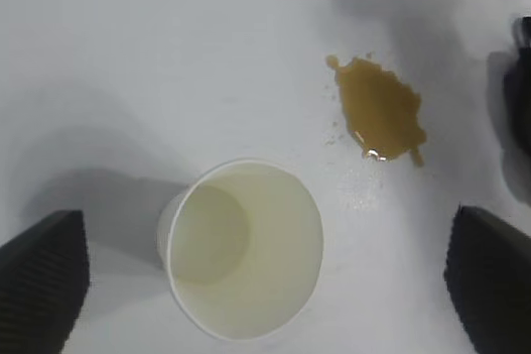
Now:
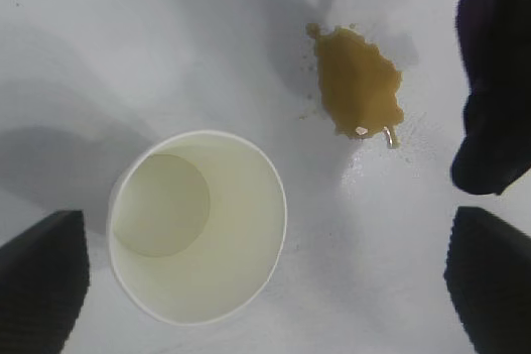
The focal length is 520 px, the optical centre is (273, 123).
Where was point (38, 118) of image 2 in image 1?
[90, 160]
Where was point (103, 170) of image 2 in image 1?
[149, 205]
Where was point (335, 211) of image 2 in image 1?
[367, 231]
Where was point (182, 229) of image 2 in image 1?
[225, 256]
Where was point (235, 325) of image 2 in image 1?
[281, 346]
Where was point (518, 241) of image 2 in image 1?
on the gripper
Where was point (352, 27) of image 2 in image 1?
[368, 57]
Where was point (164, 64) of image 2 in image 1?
[199, 103]
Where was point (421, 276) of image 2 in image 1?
hidden
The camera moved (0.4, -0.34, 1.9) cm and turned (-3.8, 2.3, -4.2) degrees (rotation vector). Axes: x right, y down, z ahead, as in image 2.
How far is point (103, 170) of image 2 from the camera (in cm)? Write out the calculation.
Match in image 1: (149, 205)
Lens distortion: small
Without the rotation = (149, 205) rotated by (3.8, -2.3, 4.2) degrees = (123, 161)
Parallax in x = 123 - 103 = 20 px
Pixels from centre = 123 - 273 = -150 px
Depth = (focal length * move right - pixels from centre * move ahead) / parallax = (520 * 0.4 - (-150) * 1.9) / 20 = (208 - (-285)) / 20 = 493 / 20 = 24.6 cm
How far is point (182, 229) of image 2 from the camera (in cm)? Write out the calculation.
Match in image 1: (225, 256)
Lens distortion: small
Without the rotation = (225, 256) rotated by (3.8, -2.3, 4.2) degrees = (196, 216)
Parallax in x = 196 - 182 = 14 px
Pixels from centre = 196 - 273 = -77 px
Depth = (focal length * move right - pixels from centre * move ahead) / parallax = (520 * 0.4 - (-77) * 1.9) / 14 = (208 - (-146.3)) / 14 = 354.3 / 14 = 25.3 cm
